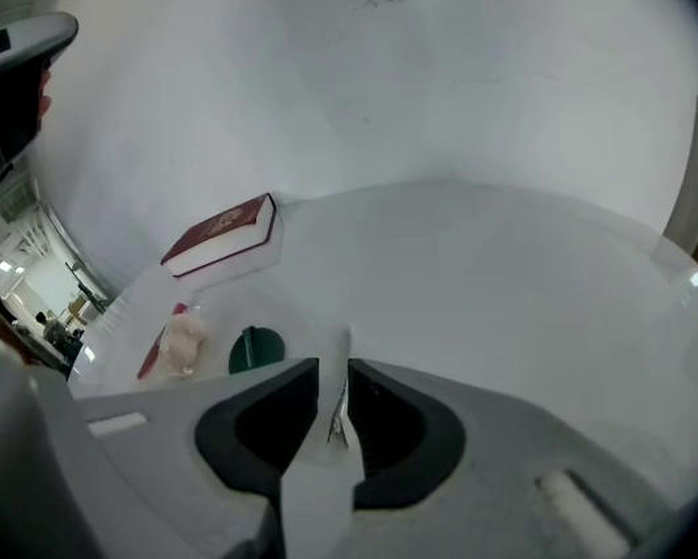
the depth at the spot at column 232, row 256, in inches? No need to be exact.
12 in

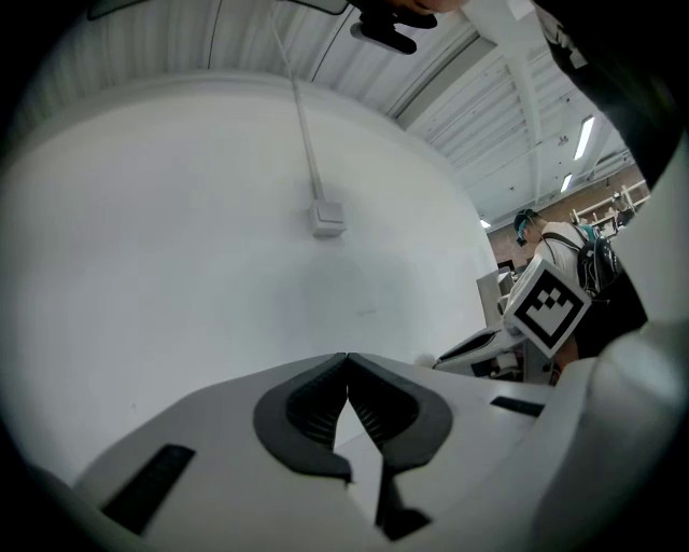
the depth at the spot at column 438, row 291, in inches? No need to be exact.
24 in

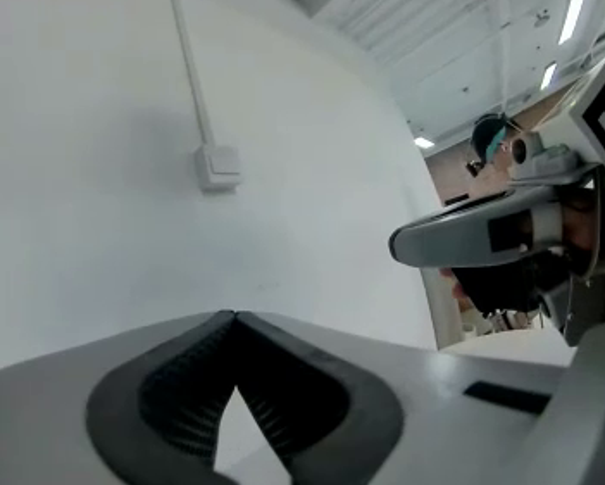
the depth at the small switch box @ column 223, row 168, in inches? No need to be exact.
18 in

